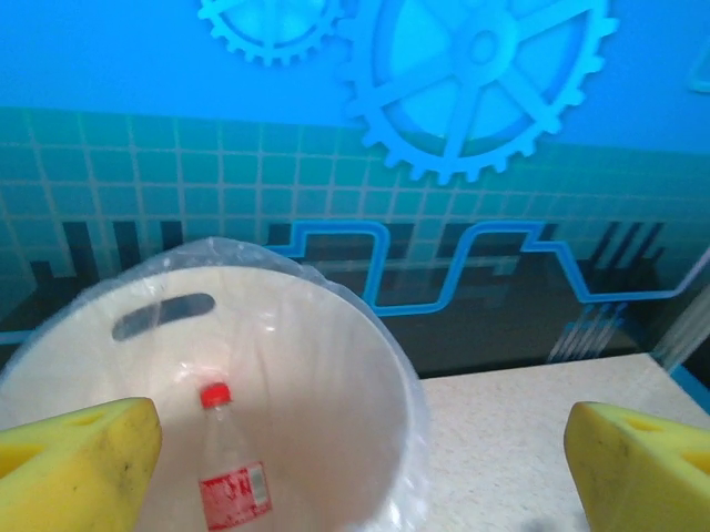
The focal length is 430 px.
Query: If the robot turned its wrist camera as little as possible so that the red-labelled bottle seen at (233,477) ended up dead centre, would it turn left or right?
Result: Left
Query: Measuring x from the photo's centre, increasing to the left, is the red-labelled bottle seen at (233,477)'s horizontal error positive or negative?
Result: Positive
